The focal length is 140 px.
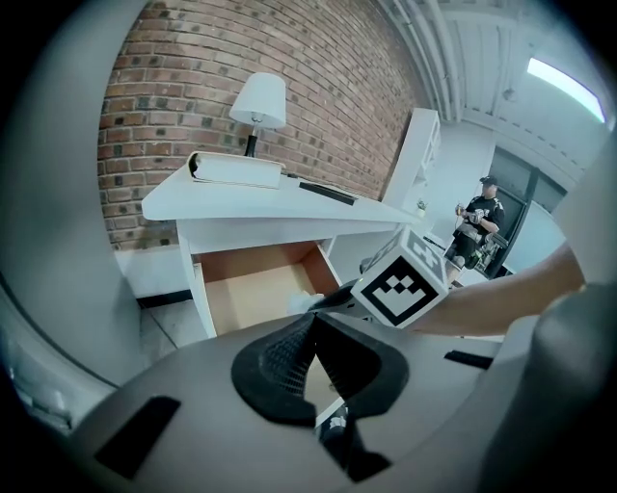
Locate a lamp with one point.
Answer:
(260, 101)

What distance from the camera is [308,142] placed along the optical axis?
73.8 cm

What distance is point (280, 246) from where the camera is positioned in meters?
0.343

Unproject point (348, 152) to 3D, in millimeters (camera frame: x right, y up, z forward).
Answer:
(276, 680, 959)

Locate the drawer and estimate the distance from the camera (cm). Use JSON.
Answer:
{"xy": [253, 289], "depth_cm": 32.9}

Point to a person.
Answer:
(474, 226)

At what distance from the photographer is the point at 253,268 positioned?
340 mm

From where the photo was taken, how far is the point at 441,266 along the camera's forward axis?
12.0 cm

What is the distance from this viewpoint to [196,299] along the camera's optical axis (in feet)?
0.665

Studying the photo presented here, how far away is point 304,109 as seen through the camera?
1.979ft

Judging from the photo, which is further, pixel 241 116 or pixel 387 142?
pixel 387 142

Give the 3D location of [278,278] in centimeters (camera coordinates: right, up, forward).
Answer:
(-9.0, -9.4, 38.3)

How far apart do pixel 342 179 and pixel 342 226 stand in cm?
87.1

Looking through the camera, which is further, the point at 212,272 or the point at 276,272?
the point at 276,272

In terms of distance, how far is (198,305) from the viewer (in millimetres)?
208

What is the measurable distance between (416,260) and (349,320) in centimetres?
7.2

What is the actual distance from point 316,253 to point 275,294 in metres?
0.153

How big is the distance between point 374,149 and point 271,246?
1.337 metres

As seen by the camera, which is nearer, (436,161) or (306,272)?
(306,272)

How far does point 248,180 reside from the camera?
0.221 m
